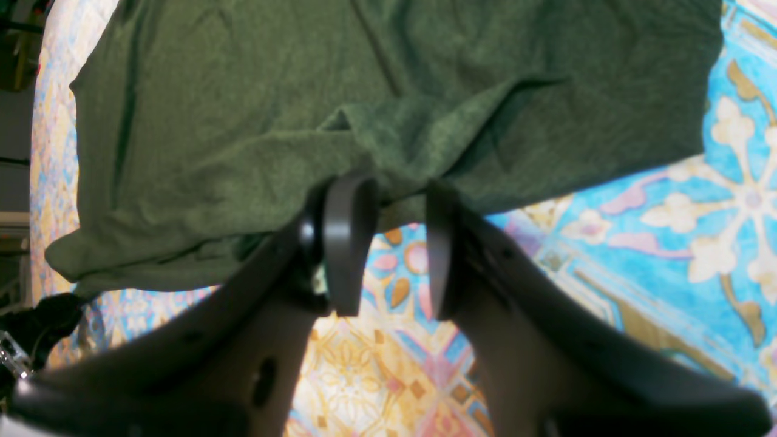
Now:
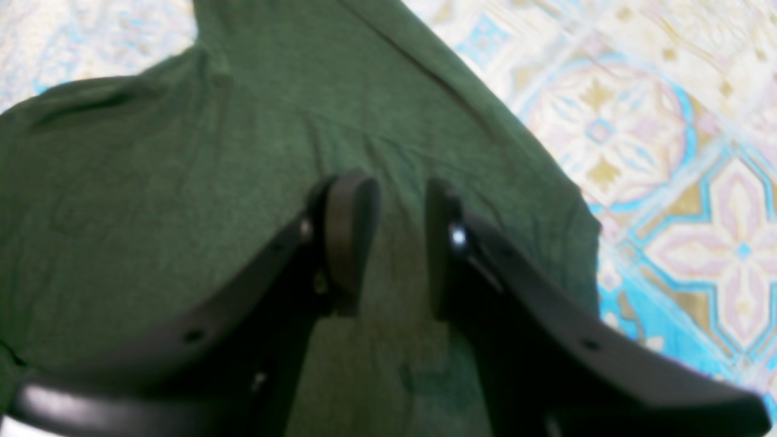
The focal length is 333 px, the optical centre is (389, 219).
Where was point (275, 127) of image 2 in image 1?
[272, 59]
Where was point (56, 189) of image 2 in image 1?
[138, 192]
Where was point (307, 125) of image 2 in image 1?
[297, 42]
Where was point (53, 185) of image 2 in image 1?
[135, 190]
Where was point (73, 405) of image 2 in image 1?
on the gripper
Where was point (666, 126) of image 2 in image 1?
out of view
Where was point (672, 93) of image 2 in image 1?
out of view
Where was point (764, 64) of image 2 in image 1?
out of view
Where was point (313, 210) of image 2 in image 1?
on the gripper
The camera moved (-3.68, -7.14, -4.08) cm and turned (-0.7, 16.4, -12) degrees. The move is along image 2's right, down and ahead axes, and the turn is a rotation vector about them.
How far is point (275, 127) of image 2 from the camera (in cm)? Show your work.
In image 1: (272, 59)
Lens distortion: small
Without the rotation = (272, 59) rotated by (0.7, -16.4, 12) degrees = (194, -4)
Parallax in y = -4 - 127 = -131 px
Pixels from centre = -4 - 219 = -223 px
Depth = (focal length * move down - pixels from centre * move ahead) / parallax = (333 * (-7.14) - (-223) * (-4.08)) / (-131) = (-2377.62 - 909.84) / (-131) = -3287.46 / (-131) = 25.1 cm
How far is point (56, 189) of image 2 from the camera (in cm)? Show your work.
In image 1: (138, 192)
Lens distortion: small
Without the rotation = (138, 192) rotated by (0.7, -16.4, 12) degrees = (-42, 97)
Parallax in x = -42 - 56 = -98 px
Pixels from centre = -42 - 389 = -431 px
Depth = (focal length * move right - pixels from centre * move ahead) / parallax = (333 * (-3.68) - (-431) * (-4.08)) / (-98) = (-1225.44 - 1758.48) / (-98) = -2983.92 / (-98) = 30.4 cm
